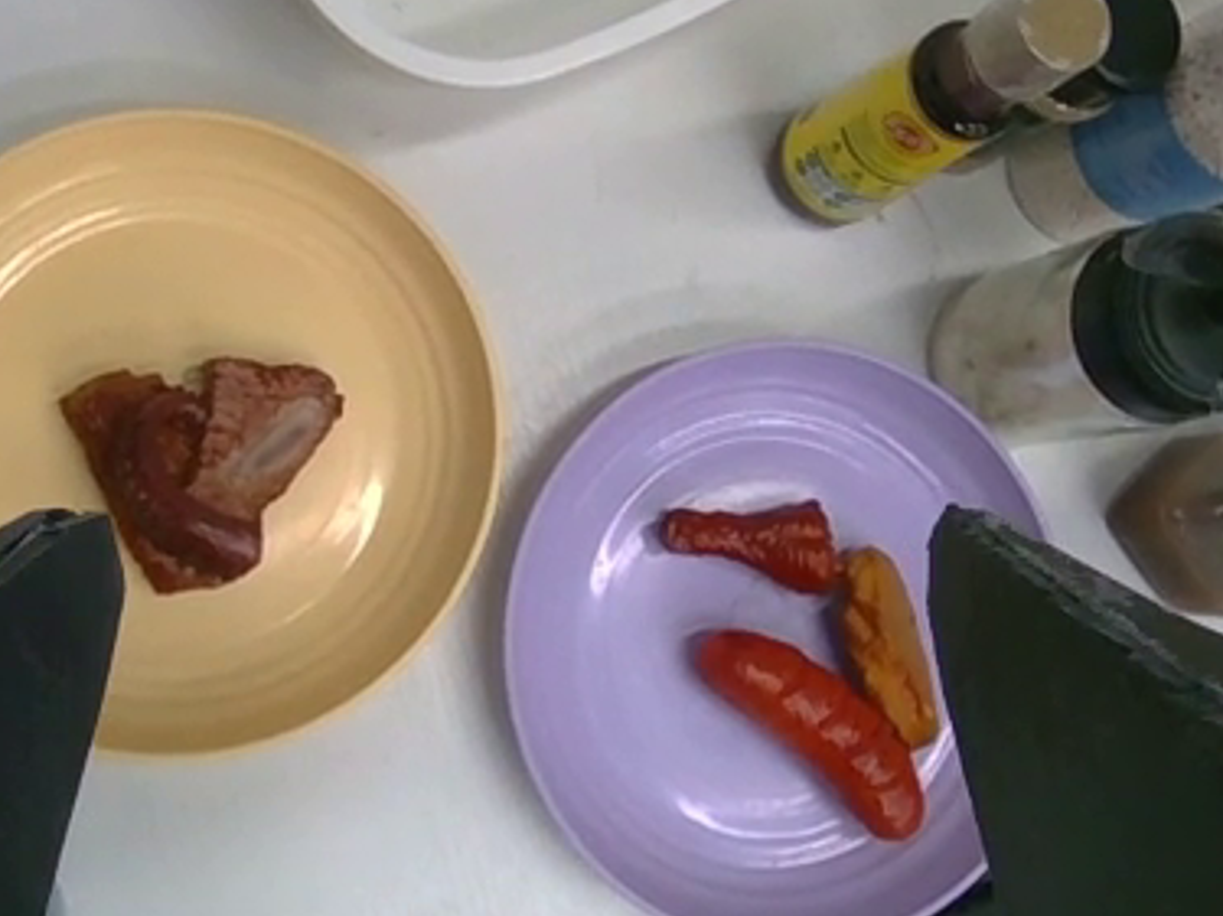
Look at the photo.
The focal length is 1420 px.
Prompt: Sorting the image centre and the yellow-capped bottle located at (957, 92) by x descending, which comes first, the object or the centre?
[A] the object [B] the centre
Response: A

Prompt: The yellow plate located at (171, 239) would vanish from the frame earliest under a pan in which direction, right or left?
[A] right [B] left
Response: A

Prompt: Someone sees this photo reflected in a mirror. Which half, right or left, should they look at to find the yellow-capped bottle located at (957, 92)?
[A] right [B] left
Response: B

